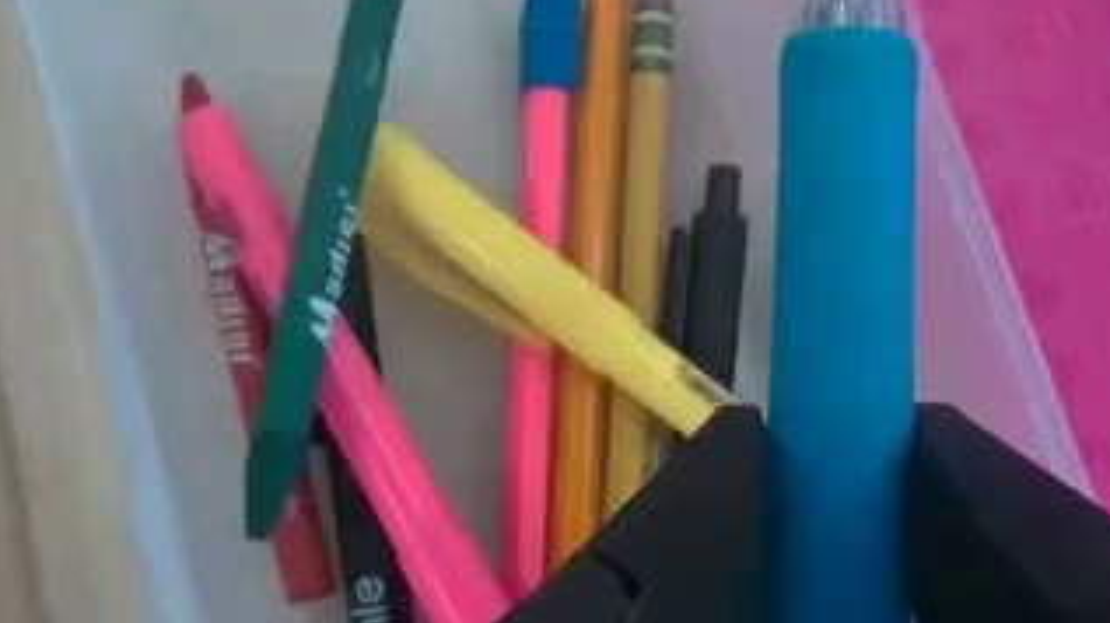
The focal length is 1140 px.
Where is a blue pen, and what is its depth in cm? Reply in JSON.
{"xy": [842, 358], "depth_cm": 9.5}
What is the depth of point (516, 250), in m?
0.182
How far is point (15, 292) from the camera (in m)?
0.181
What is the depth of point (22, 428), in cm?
17.7
